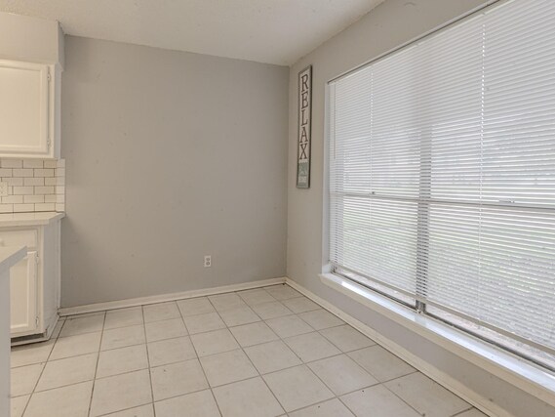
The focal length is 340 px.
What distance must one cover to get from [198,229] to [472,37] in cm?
274

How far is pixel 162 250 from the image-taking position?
3328 millimetres

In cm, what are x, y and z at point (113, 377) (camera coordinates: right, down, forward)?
(-99, 102, 206)

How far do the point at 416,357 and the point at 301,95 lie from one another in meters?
2.60

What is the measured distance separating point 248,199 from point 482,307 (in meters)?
2.43

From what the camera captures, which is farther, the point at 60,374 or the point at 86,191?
the point at 86,191

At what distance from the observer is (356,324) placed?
270 cm

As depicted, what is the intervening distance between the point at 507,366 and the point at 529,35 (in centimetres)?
156

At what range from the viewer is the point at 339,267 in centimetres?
302

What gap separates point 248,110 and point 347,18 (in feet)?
4.50

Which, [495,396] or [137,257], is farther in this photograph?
[137,257]

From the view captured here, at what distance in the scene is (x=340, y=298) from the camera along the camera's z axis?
2909 mm

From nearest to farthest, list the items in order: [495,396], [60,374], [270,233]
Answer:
[495,396]
[60,374]
[270,233]

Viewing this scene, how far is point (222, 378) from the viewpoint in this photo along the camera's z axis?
6.72 feet

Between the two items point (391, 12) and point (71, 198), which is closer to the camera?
point (391, 12)

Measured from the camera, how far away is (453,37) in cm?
192

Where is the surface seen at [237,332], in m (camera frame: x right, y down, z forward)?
(-0.31, 0.97, 2.65)

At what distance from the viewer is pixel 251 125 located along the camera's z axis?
363 cm

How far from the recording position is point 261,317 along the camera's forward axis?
115 inches

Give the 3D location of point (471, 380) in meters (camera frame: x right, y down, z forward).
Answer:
(1.04, 0.92, 1.80)

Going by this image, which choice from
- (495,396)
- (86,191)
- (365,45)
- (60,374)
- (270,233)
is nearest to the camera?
(495,396)

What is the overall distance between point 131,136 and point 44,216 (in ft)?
3.30

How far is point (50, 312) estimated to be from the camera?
2.67 meters
